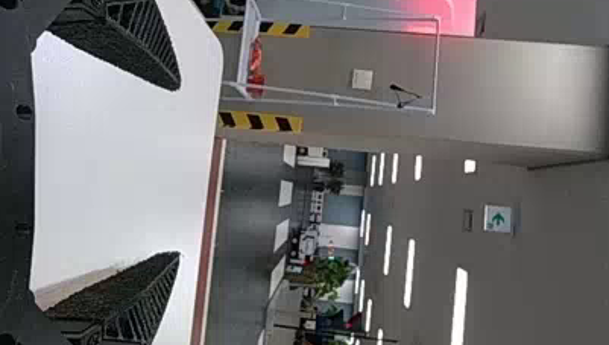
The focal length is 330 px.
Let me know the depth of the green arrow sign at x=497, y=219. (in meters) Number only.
2.87

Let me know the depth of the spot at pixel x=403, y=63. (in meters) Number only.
2.09

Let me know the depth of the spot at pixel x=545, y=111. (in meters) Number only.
1.99

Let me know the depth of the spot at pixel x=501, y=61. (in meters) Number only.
2.04

